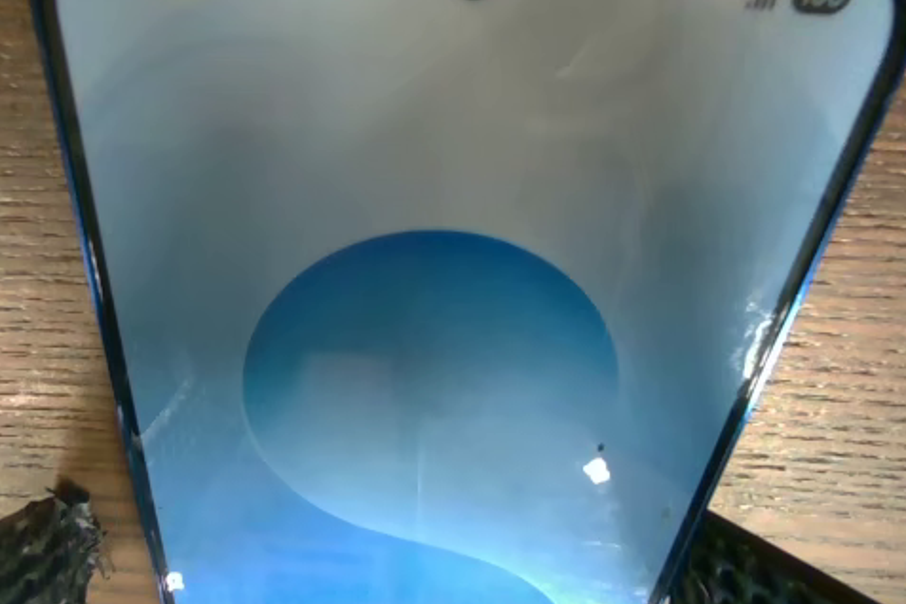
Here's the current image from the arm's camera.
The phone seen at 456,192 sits 5.8 centimeters from the gripper's fingertips.
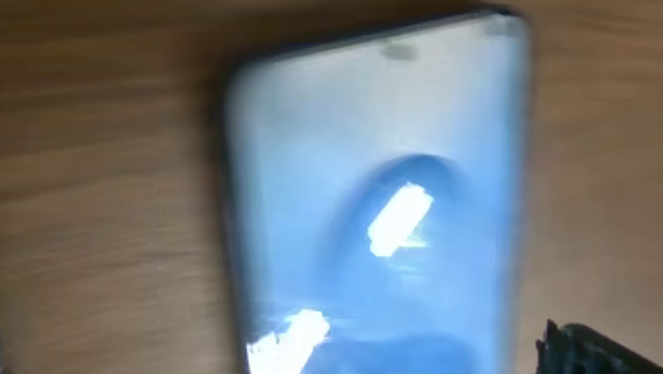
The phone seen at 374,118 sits 5.1 centimeters from the gripper's fingertips.
